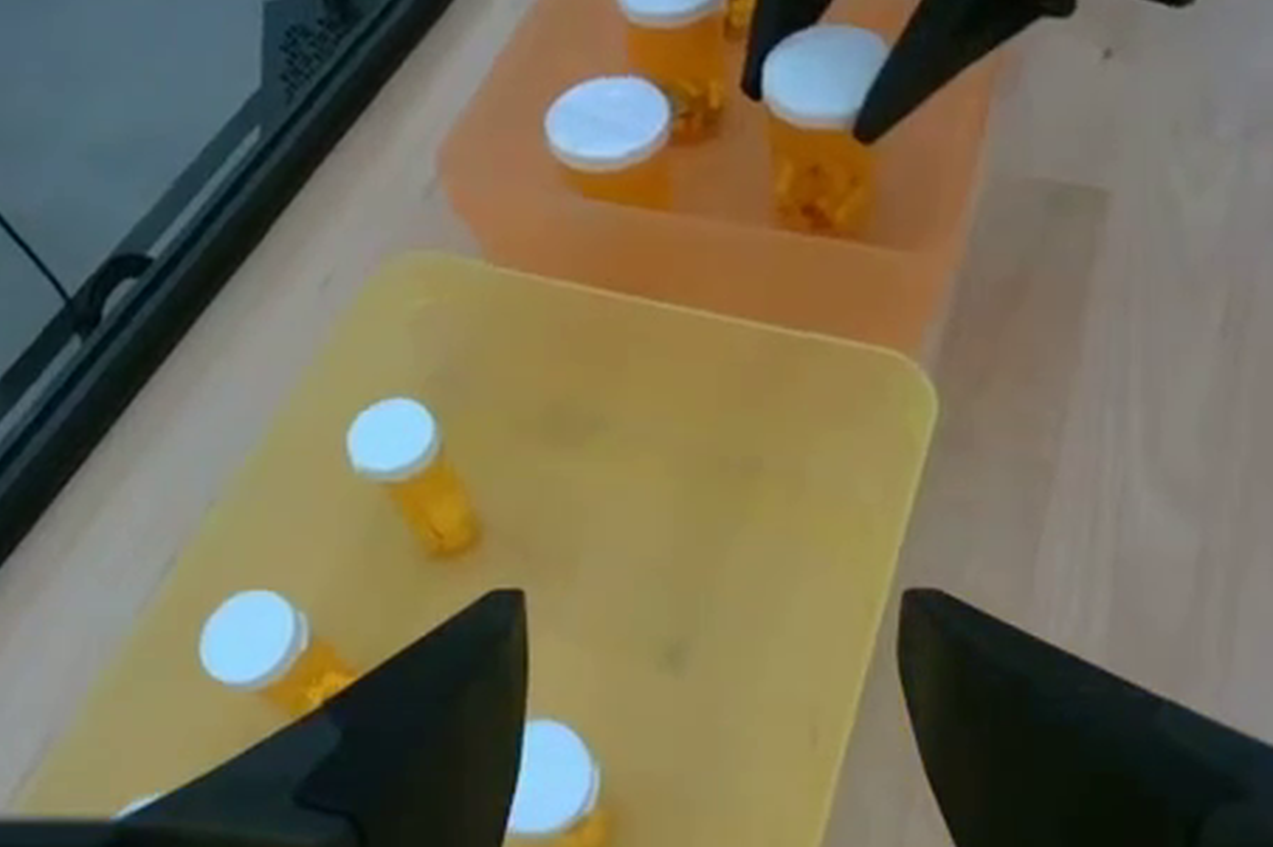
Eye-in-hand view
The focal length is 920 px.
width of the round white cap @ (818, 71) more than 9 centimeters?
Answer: no
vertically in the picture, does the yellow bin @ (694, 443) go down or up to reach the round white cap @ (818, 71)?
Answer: up
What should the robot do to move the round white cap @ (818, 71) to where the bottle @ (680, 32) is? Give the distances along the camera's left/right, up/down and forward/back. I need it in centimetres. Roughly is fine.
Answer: 5 left, 4 up, 5 forward
